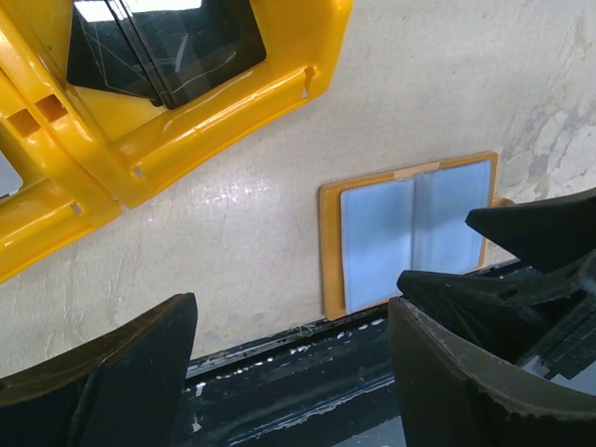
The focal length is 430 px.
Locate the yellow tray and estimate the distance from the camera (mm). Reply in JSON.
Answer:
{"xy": [212, 100], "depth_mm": 208}

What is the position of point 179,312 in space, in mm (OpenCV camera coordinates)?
(-35, 26, 127)

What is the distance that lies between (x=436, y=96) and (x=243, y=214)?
0.157 meters

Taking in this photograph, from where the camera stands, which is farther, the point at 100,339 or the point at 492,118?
the point at 492,118

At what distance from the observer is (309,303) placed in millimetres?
312

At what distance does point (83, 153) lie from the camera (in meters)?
0.148

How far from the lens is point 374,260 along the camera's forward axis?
31.5 centimetres

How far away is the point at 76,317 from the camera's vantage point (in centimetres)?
24.4

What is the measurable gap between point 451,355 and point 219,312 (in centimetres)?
21.2

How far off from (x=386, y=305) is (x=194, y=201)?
179 mm

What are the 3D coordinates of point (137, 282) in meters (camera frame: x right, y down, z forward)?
(-0.093, 0.034, 0.253)

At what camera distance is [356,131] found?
0.281 meters

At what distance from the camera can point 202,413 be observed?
299 millimetres

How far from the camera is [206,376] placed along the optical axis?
0.293 metres

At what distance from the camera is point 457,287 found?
22.2cm

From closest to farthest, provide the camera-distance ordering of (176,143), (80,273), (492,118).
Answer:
(176,143) → (80,273) → (492,118)

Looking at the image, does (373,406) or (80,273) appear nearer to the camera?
(80,273)

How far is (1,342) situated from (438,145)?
30.0 centimetres
